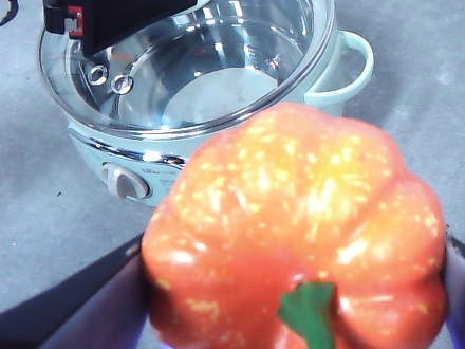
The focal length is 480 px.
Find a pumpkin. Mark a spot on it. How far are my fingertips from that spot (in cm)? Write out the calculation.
Where the fingertips would meet: at (295, 244), depth ≈ 13.4 cm
Pumpkin: at (298, 250), depth ≈ 9.9 cm
Ahead = object depth − fingertip depth = 9.9 − 13.4 = -3.5 cm
Right of the fingertips ≈ 0.1 cm
Down from the fingertips ≈ -0.6 cm
Total distance = √(ahead² + right² + down²) = √((-3.5)² + 0.1² + (-0.6)²) = 3.6 cm
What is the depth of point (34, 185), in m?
0.49
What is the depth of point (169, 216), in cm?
10.5
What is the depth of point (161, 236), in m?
0.10
